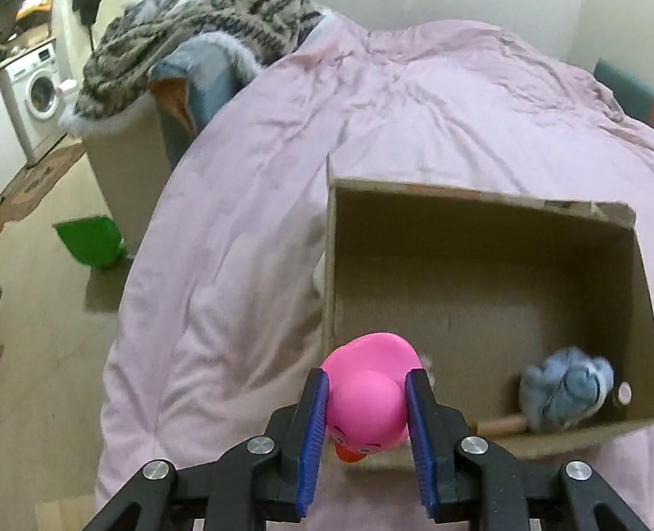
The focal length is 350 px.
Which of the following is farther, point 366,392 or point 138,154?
point 138,154

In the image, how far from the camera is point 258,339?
1.082 ft

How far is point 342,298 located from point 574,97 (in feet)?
4.22

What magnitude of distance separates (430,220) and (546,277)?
0.552 feet

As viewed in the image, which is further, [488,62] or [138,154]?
[488,62]

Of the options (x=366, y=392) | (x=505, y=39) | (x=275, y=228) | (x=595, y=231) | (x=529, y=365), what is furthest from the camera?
(x=505, y=39)

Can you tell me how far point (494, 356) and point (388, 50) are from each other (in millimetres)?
1316

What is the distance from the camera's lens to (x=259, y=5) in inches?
26.54

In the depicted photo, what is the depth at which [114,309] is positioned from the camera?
37.77 inches

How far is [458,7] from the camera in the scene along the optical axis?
1236 mm

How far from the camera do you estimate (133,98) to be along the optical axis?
59.2 cm

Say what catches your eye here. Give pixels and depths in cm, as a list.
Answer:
- pink duvet (428,87): 92.1 cm
- pink rubber duck (368,383): 11.2 cm
- blue plush (565,395): 22.6 cm
- striped blanket (200,24): 51.6 cm
- open cardboard box (485,224): 26.7 cm
- wooden stick (502,426): 25.1 cm

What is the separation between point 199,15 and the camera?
51.9cm

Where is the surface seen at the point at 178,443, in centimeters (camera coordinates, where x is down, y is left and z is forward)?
(15.2, 13.4, 26.0)

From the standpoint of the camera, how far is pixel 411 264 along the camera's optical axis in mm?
333

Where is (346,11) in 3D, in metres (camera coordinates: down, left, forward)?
(-1.154, -0.051, 1.291)

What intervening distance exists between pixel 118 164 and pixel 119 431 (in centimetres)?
68.4

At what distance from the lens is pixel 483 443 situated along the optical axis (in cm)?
7.2
